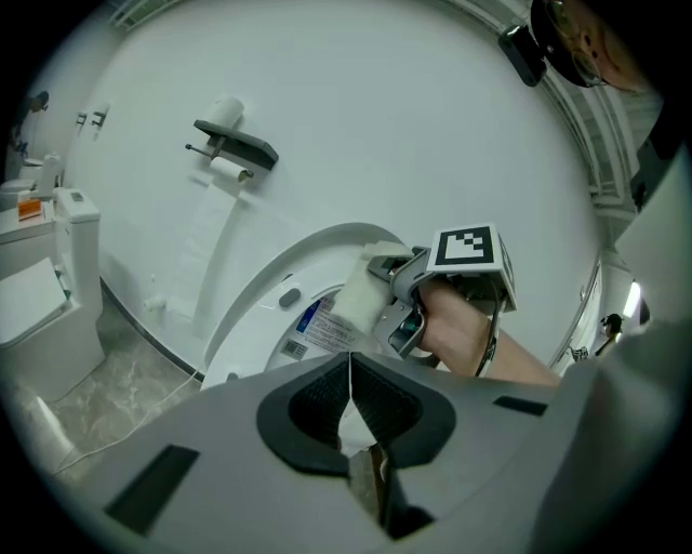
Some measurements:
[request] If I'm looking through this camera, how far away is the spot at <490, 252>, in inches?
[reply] 4.4 inches
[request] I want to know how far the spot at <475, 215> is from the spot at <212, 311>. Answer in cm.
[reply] 98.5 centimetres
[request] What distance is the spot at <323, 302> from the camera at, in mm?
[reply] 327 millimetres
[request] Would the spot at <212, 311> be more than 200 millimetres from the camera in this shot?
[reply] yep
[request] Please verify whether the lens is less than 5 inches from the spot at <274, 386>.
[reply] yep
